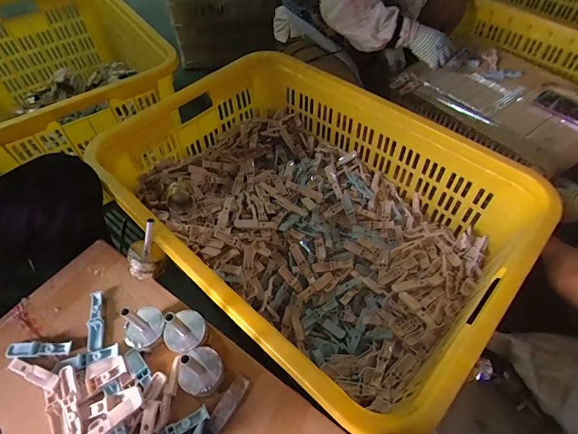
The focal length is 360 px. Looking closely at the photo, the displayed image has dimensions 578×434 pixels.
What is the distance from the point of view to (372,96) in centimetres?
91.5

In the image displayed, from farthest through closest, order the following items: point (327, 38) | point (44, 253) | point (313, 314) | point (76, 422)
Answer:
point (327, 38)
point (313, 314)
point (44, 253)
point (76, 422)

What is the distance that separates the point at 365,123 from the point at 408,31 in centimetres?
51.6

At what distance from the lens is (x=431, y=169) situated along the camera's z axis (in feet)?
2.963

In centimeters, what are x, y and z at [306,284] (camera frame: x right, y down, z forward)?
(3.8, 15.1, 80.8)

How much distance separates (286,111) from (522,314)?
871mm

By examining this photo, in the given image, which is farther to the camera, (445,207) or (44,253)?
(445,207)

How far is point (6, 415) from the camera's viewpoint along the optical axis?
491 millimetres

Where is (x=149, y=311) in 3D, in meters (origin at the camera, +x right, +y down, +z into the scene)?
(-0.211, 0.143, 0.542)

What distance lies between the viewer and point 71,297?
597 mm

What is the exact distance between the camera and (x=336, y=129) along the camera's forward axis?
993mm

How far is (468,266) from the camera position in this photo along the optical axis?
84.4 cm

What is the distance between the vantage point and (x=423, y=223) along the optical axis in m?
0.916

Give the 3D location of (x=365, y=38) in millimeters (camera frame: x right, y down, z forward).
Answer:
(240, -558, 1126)

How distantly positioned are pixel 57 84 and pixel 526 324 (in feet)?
5.151

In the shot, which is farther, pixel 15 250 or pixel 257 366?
pixel 15 250

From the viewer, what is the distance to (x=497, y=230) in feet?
3.350

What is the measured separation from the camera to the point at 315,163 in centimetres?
98.0

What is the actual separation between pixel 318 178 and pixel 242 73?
0.351m

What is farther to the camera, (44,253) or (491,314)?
(44,253)

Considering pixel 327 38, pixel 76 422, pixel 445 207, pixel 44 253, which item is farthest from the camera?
pixel 327 38

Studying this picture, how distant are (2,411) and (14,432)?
0.037 m

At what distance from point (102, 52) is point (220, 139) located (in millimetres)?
881
